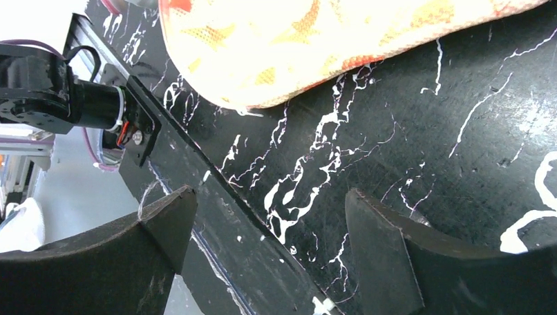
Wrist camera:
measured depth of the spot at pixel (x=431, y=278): 6.3cm
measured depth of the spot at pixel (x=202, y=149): 32.1cm
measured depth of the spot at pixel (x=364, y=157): 20.6cm
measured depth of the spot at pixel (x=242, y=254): 27.9cm
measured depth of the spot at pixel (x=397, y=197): 19.1cm
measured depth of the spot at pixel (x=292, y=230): 24.2cm
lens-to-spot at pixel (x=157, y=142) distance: 38.7cm
